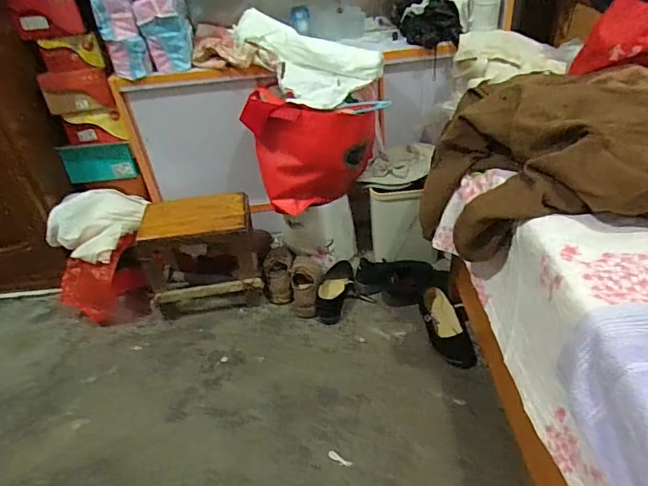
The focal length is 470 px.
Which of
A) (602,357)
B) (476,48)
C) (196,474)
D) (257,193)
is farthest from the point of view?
(257,193)

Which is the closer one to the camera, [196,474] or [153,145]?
[196,474]

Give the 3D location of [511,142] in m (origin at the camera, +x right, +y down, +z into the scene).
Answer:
(0.360, -0.193, 0.891)

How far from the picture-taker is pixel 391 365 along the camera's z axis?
1.20 metres

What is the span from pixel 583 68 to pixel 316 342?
3.064 feet

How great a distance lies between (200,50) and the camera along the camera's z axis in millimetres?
1279

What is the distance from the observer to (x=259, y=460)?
1044 millimetres

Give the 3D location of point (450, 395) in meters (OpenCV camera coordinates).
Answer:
(0.301, 0.363, 1.110)

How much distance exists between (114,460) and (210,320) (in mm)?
407

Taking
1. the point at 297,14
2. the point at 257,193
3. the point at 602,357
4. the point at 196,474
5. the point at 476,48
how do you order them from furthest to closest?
the point at 257,193, the point at 297,14, the point at 476,48, the point at 196,474, the point at 602,357

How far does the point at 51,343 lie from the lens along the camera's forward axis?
1.30 metres

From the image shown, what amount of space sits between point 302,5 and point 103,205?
0.85 metres

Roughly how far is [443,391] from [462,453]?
0.16 metres

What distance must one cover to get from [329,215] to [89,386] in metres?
0.77

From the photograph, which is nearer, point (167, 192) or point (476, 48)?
point (476, 48)

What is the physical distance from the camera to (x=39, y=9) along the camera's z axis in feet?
3.91

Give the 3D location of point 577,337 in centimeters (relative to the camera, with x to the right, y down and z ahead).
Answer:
(35.2, 13.1, 64.2)

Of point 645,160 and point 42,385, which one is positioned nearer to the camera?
point 645,160

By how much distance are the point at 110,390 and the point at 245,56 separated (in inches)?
36.58

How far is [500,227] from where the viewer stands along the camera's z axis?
86.2 centimetres

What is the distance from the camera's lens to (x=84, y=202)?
139.1 centimetres

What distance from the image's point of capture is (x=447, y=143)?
0.99 m

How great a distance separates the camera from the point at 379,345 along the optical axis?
125.9 centimetres
